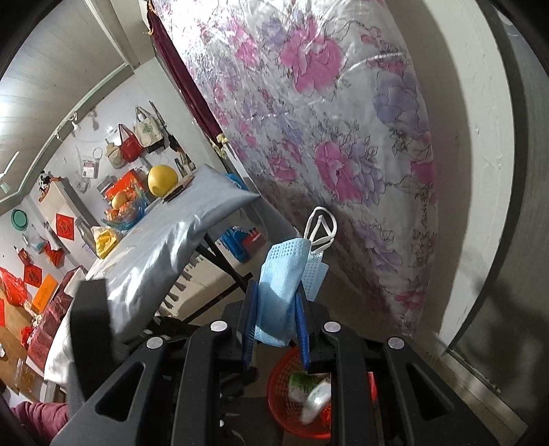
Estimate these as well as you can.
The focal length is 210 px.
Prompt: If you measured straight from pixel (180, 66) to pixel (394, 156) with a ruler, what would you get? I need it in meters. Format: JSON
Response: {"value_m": 0.914}

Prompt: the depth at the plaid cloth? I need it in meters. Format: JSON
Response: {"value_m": null}

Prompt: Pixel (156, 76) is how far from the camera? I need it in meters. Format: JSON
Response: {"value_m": 1.723}

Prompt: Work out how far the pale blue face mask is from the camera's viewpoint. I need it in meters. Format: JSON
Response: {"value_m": 0.119}

